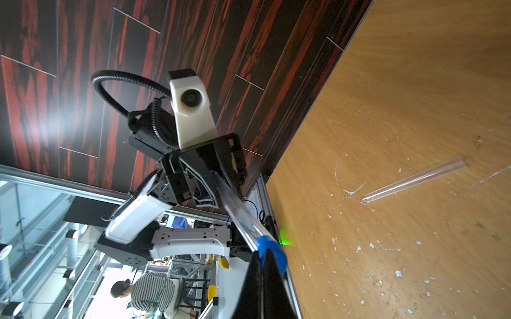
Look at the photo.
Along the tool axis, the bare tube seen at x=451, y=166 sits beyond the tool tip by six inches.
The left-right offset of the bare tube seen at x=451, y=166 with respect to the end effector is ten inches right.
